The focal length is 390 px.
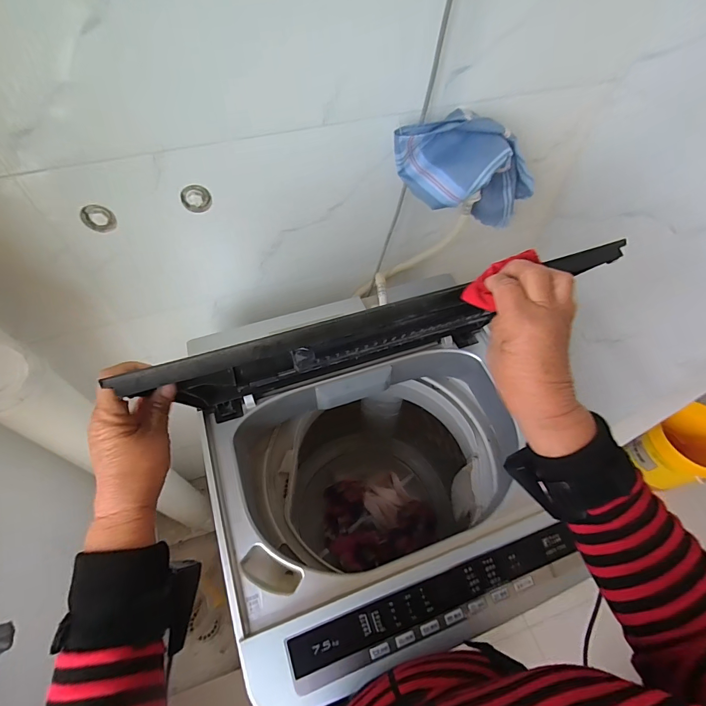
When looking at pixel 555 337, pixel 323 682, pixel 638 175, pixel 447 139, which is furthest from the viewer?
pixel 638 175

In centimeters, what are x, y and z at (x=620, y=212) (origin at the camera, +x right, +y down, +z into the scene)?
(53.7, -28.2, 78.2)

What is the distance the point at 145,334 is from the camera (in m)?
0.782

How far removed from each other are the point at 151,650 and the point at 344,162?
0.648 m

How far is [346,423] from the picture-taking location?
3.875 ft

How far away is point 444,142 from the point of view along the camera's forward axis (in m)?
0.623

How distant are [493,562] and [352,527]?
58.8cm

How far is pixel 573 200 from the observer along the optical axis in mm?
864

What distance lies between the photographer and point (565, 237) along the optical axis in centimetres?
90.6

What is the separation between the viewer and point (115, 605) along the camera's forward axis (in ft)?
0.969

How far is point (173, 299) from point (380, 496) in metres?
0.764

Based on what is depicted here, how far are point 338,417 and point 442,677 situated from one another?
0.813 metres

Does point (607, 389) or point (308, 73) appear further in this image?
point (607, 389)

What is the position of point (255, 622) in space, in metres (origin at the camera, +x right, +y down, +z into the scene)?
(-0.127, 0.351, 0.508)

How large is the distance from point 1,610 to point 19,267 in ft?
1.806

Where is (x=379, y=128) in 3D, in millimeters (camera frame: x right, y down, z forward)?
(40, -341, 591)

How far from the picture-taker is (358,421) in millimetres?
1191

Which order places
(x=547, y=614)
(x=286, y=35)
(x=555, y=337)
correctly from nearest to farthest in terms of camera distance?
(x=555, y=337) < (x=286, y=35) < (x=547, y=614)

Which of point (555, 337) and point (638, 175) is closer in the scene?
point (555, 337)

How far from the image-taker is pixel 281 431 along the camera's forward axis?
0.766 meters

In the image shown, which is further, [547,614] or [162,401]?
[547,614]

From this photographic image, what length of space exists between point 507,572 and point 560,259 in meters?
0.425

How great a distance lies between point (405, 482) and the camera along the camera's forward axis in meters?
1.135
